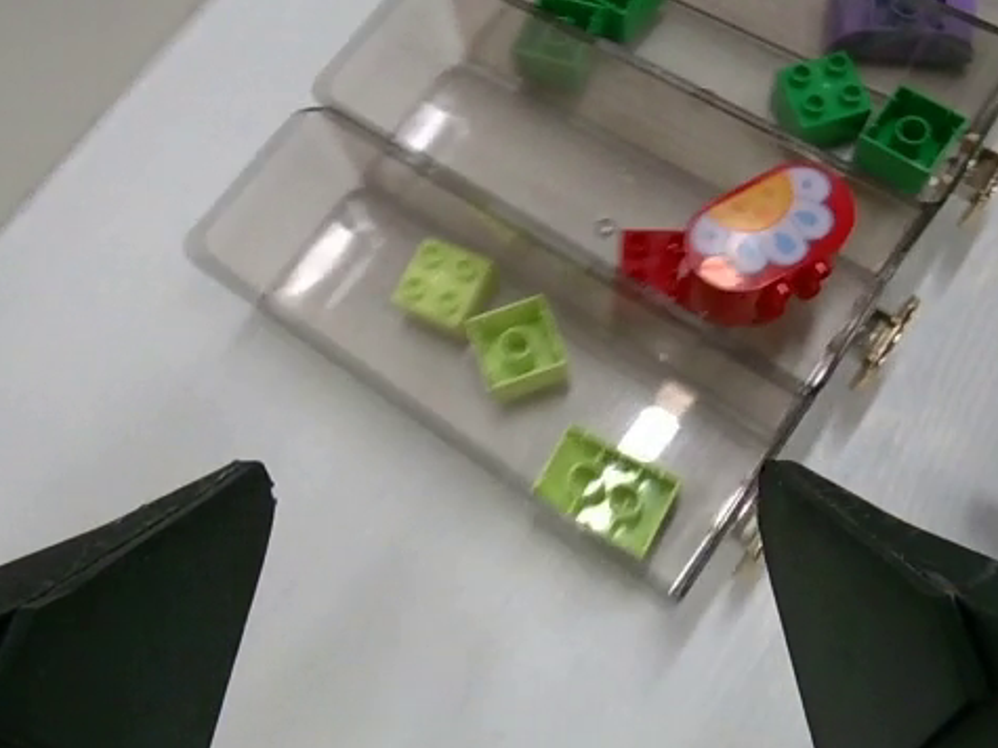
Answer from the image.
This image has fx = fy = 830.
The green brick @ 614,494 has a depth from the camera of 12.0 inches.
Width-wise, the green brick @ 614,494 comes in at 1.2 inches.
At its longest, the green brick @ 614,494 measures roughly 1.8 inches.
